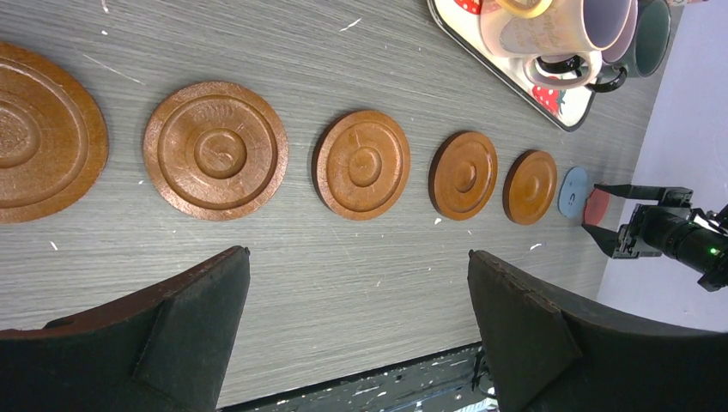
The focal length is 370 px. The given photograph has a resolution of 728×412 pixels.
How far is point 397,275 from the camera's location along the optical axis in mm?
443

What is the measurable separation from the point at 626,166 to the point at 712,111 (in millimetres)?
153

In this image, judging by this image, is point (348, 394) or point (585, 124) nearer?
point (348, 394)

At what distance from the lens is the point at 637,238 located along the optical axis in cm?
56.0

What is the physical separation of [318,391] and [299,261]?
0.166 metres

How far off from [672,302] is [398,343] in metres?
0.567

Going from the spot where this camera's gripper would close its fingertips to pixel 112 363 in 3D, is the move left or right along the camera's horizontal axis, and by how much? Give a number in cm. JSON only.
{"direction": "left", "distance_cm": 4.4}

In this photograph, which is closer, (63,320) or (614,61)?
(63,320)

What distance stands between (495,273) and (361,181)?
0.266 meters

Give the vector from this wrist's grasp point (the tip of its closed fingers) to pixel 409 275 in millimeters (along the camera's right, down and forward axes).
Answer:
(59, 65, 305)

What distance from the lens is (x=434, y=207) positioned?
0.445 metres

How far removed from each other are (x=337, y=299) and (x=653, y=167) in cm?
69.1

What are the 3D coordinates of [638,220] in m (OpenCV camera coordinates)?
(0.413, 0.017, 0.551)

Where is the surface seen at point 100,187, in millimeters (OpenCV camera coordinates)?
(-188, -15, 262)

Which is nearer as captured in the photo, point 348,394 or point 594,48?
point 594,48

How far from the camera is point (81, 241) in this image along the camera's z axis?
0.263 m

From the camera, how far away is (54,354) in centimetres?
5.5

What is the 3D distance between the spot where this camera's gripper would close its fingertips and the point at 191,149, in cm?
19.4

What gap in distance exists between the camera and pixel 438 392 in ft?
1.777

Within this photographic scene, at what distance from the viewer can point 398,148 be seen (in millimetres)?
385

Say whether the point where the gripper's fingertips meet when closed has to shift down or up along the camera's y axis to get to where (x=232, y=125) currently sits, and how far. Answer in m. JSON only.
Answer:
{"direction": "up", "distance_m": 0.083}

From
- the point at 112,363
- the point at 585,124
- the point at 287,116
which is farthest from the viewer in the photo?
the point at 585,124

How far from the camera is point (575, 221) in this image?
0.643m

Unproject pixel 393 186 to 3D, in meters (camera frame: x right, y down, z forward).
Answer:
(0.032, -0.023, 0.393)

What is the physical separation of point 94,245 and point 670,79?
0.927 metres

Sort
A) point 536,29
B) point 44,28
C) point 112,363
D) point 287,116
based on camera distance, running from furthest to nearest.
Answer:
point 536,29 > point 287,116 > point 44,28 > point 112,363

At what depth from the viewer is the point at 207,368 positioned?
109mm
